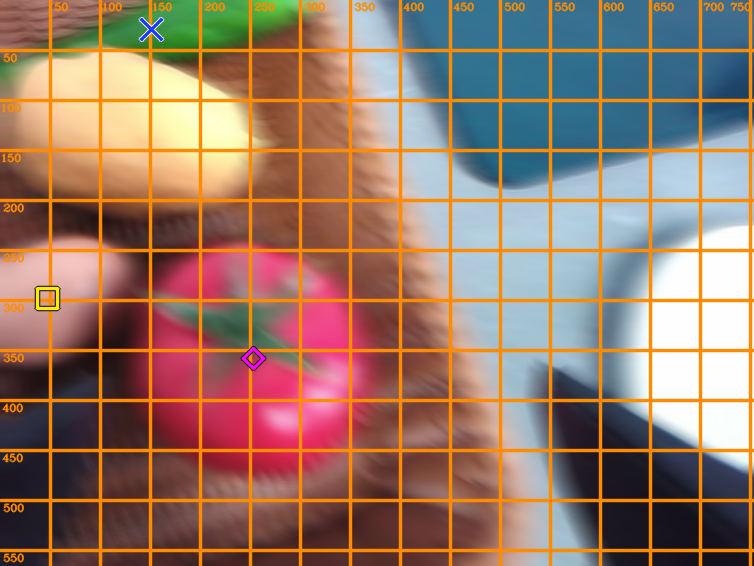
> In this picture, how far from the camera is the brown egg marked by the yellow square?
22 centimetres.
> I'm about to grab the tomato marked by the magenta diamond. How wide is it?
8 centimetres.
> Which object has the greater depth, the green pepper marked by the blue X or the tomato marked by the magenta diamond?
The green pepper.
